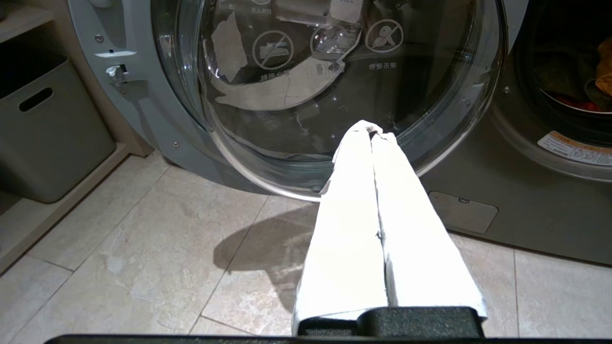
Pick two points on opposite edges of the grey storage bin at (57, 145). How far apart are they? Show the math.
Real size ≈ 37.0 cm
Edge pixels: (57, 55), (57, 200)
Size in the image = 200 - 55 = 145 px
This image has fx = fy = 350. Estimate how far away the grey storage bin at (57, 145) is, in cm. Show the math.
Depth = focal length · real size / size in the image = 350 · 37.0 / 145 = 89.3 cm
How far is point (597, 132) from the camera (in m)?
0.624
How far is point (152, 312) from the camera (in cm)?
73.1
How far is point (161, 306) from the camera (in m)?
0.738
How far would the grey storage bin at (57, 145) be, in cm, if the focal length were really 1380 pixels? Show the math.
Depth = focal length · real size / size in the image = 1380 · 37.0 / 145 = 352.1 cm
